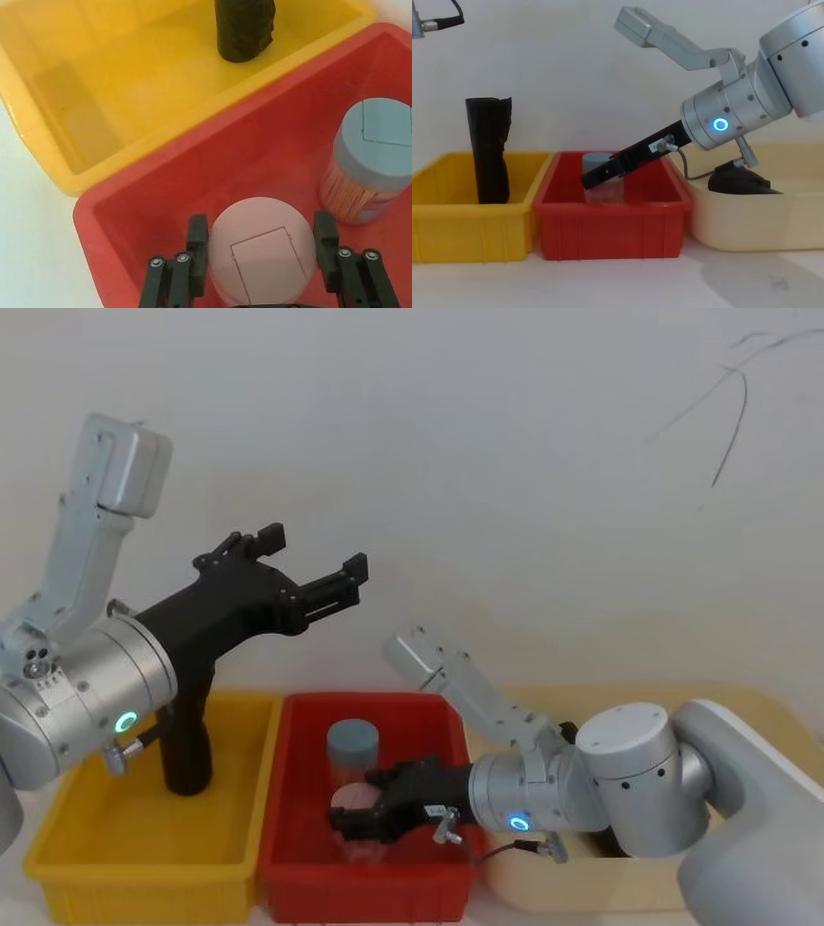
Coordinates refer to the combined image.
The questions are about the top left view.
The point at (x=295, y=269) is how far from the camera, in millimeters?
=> 156 millimeters
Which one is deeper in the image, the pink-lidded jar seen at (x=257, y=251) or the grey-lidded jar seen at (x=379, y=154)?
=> the grey-lidded jar
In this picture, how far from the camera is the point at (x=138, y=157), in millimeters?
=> 213 millimeters
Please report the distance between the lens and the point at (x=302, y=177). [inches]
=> 10.7 inches
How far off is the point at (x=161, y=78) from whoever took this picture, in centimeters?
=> 33.1 centimeters
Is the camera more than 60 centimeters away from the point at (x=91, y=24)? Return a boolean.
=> false
